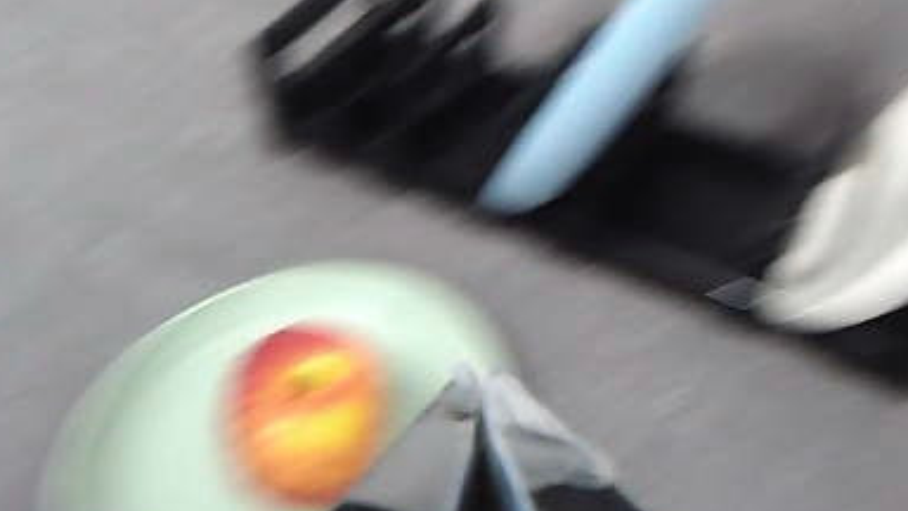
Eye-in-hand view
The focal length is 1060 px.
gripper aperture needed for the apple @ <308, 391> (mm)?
approx. 62 mm
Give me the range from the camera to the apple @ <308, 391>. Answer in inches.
approx. 17.4 in
